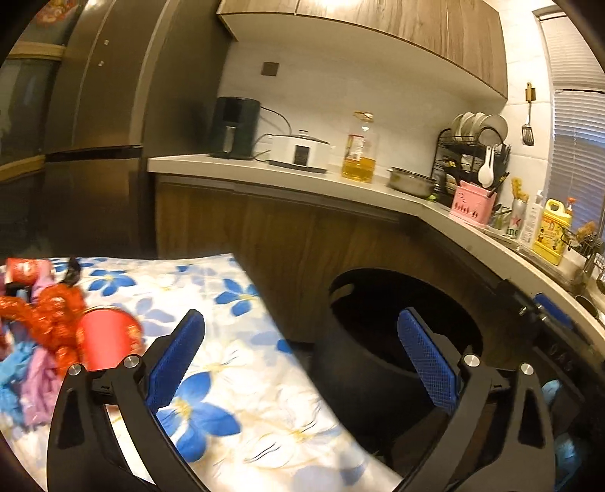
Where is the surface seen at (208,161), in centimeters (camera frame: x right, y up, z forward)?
(-32.2, 30.1, 73.6)

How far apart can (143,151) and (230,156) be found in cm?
40.2

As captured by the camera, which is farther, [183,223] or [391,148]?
[391,148]

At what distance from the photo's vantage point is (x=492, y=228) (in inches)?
30.59

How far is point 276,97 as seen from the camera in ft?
3.553

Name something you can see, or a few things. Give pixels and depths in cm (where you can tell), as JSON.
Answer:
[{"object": "floral cloth", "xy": [235, 379], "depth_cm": 21.5}, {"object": "red paper cup", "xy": [107, 344]}]

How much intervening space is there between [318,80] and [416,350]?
1.360 metres

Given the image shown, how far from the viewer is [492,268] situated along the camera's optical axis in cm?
35.7

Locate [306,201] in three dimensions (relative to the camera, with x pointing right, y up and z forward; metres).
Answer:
(0.018, 0.151, 0.753)

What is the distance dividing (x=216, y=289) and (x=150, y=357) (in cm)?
32.1

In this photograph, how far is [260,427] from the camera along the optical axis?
0.540 feet

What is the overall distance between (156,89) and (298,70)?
2.619ft

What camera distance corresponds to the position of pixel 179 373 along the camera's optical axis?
7.5 cm

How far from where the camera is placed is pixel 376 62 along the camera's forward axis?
978mm

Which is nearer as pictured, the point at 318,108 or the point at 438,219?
the point at 438,219

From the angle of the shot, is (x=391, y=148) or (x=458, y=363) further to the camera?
(x=391, y=148)

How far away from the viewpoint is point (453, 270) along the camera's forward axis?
0.534 meters

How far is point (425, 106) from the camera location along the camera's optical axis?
1063 mm
